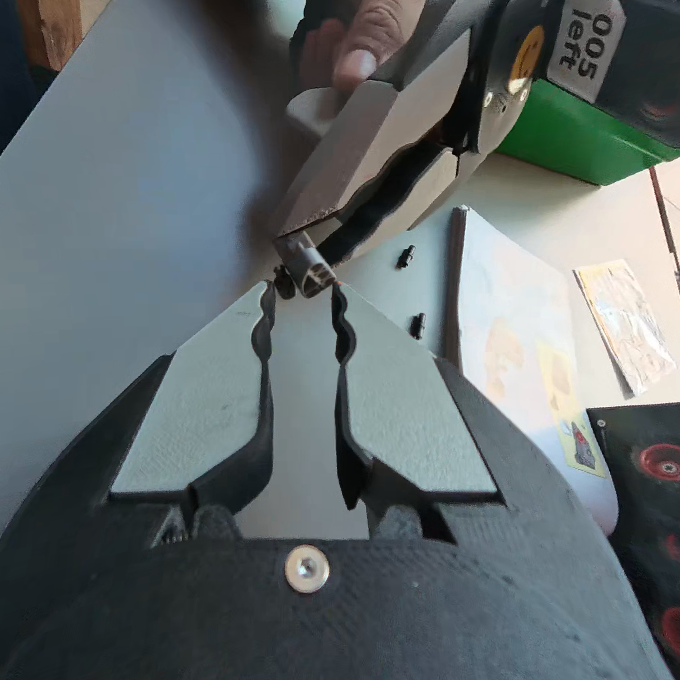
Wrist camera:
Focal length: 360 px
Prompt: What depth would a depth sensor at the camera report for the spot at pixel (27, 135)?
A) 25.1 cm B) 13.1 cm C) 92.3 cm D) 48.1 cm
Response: B)

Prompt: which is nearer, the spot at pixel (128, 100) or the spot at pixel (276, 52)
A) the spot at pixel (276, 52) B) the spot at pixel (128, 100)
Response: B)

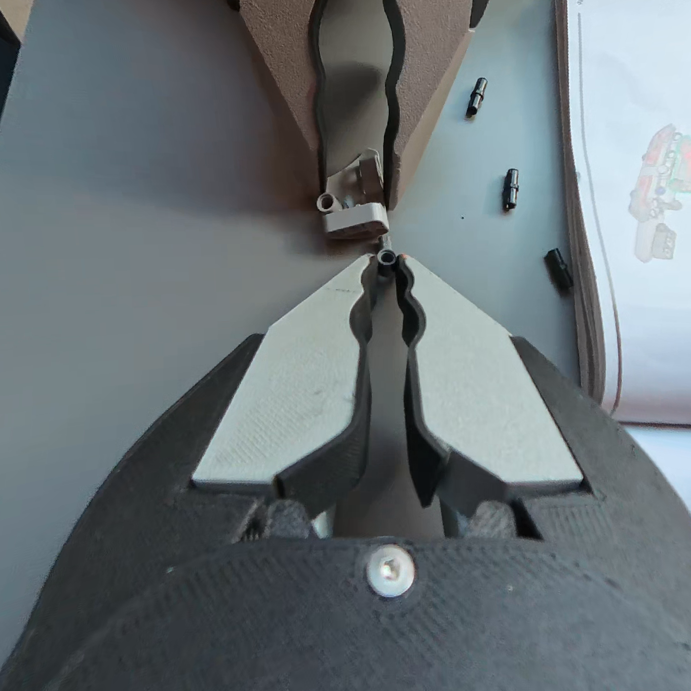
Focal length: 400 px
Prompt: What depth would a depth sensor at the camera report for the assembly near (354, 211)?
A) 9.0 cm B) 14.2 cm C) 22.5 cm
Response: B)

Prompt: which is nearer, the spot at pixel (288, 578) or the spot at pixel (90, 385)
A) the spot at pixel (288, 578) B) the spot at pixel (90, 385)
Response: A)

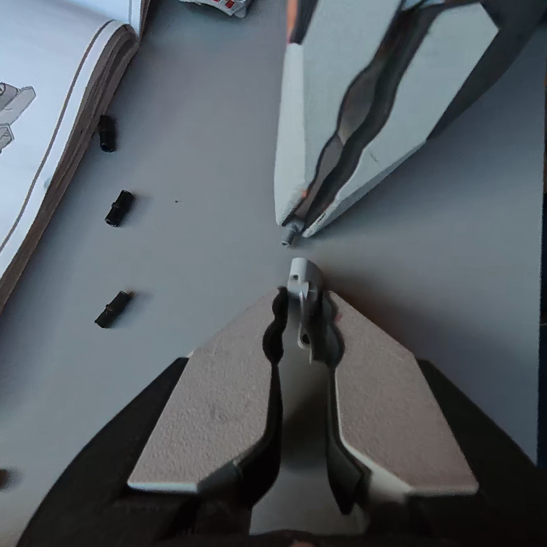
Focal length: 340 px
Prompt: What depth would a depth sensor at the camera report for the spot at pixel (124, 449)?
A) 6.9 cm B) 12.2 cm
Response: A)

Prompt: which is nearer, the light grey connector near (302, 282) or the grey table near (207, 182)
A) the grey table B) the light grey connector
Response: B)

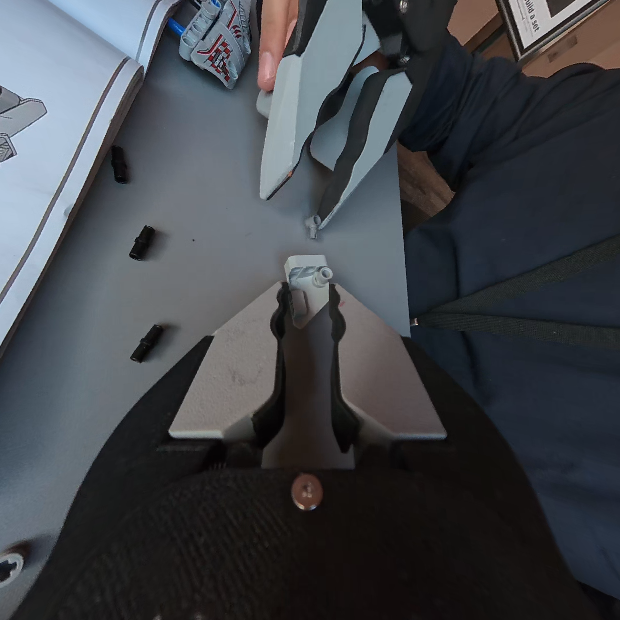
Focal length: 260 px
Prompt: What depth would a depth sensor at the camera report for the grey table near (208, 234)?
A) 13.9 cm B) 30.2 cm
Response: A)

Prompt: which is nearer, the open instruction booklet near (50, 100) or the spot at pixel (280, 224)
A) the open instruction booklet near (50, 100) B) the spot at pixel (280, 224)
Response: A)

